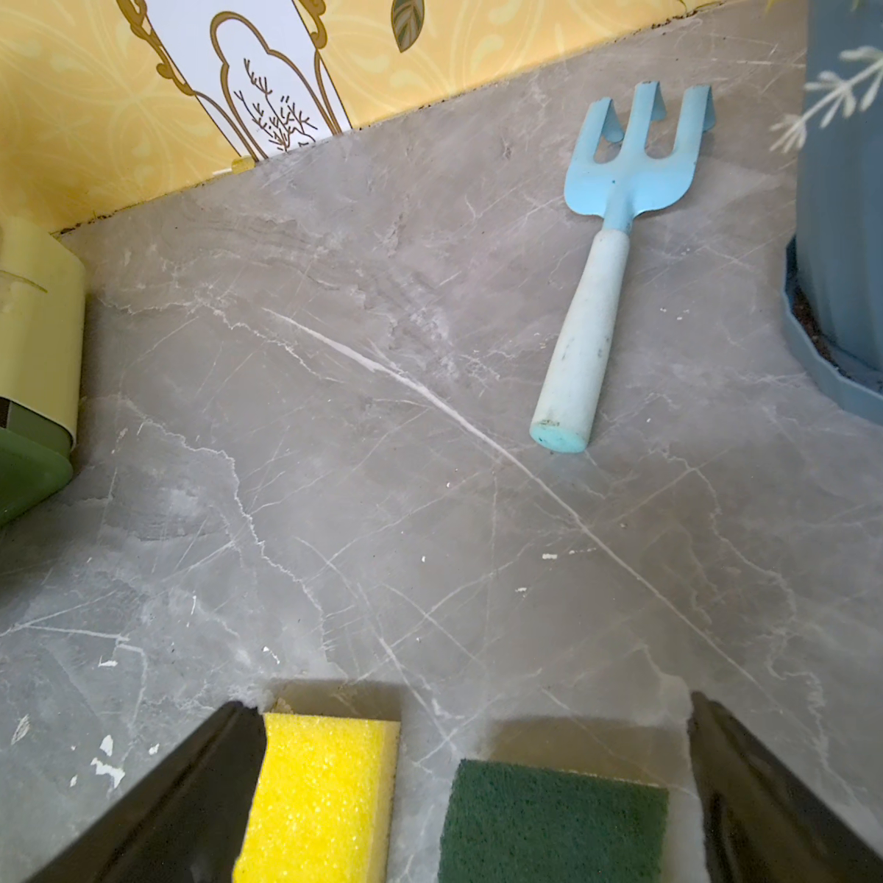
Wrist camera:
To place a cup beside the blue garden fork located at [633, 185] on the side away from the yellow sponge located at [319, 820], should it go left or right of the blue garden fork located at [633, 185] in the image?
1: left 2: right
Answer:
2
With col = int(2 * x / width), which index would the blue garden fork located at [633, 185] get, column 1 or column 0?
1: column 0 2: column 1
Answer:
2
